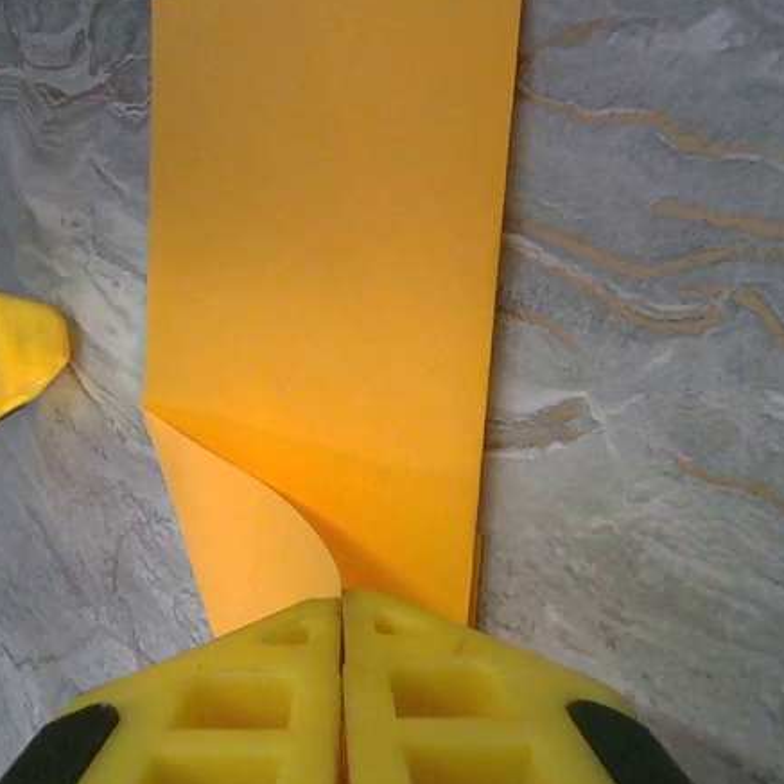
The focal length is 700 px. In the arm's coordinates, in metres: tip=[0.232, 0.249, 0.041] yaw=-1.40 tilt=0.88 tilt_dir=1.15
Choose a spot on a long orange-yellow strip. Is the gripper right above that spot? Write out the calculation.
Long orange-yellow strip: at (334, 200)
Where the gripper would land: (452, 585)
Error right in the image ≈ -0.022 m
Error up in the image ≈ 0.065 m
Image right, in the arm's axes = (cos(yaw), sin(yaw)) = (cos(-1.40), sin(-1.40)) = (0.170, -0.985)
Image up, in the arm's axes = (-sin(yaw), cos(yaw)) = (0.985, 0.170)
Move = error right · image right + error up · image up = -0.022 · (0.170, -0.985) + 0.065 · (0.985, 0.170) = (0.060, 0.033) m
Goal = tip + move = (0.232, 0.249) + (0.060, 0.033) = (0.292, 0.282) m
Distance to move = √(0.060² + 0.033²) = 0.068 m
Lined up (within 0.02 m)? 0.068 ≥ 0.02, so no
